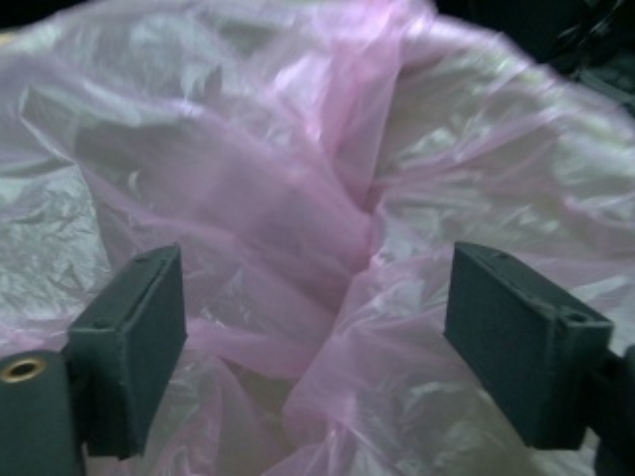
Operator: Let me know the depth of the spot at [624, 114].
Robot: Around 1.56 m
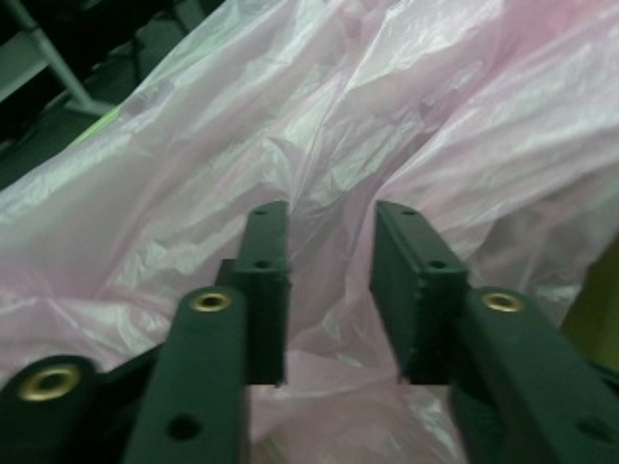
Operator: Let me know the depth of the spot at [117, 321].
Robot: Around 0.15 m
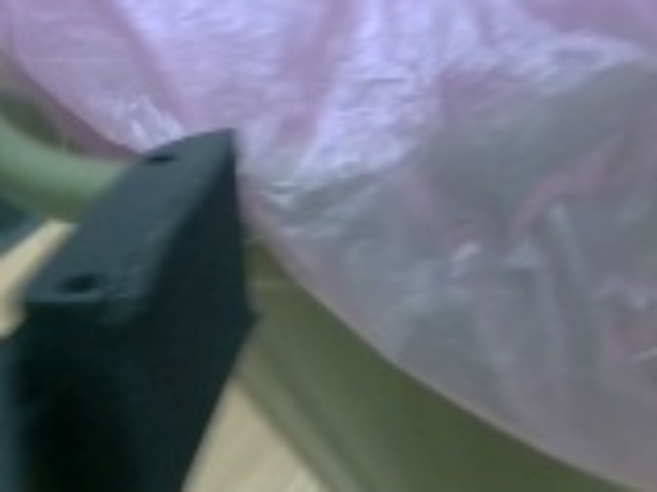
Operator: Let me know the depth of the pink plastic bag at [539, 59].
Robot: Around 0.13 m
